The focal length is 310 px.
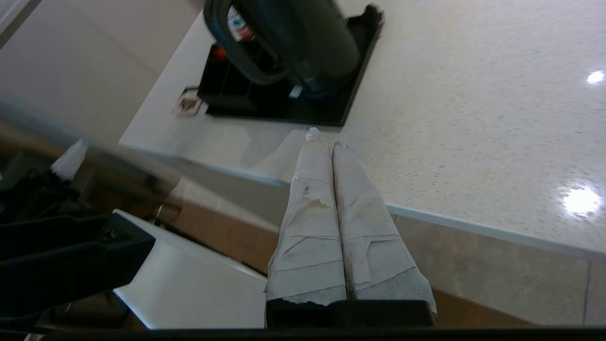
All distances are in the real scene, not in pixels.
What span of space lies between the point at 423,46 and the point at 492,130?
0.19 meters

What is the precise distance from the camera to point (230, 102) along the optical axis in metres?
0.58

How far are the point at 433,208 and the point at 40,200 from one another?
576 mm

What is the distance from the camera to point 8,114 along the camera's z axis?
1437mm

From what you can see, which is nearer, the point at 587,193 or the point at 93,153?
the point at 587,193

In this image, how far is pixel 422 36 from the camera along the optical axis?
0.50 meters

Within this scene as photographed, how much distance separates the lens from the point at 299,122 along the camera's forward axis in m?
0.54

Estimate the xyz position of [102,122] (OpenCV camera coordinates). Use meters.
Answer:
(-1.120, -0.276, 1.668)

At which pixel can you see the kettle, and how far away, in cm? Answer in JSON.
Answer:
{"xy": [294, 42], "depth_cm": 43.7}

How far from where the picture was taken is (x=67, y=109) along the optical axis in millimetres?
1526

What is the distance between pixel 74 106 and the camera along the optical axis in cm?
154.3

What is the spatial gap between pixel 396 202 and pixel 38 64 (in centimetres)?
176.5

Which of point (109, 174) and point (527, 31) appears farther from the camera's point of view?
point (109, 174)

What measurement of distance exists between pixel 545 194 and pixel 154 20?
2.00 meters

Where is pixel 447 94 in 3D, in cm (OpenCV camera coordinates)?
(20.4, -11.2, 43.1)

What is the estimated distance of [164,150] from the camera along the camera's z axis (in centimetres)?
71.6

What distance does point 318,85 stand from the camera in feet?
1.64

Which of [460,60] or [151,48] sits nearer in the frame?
[460,60]
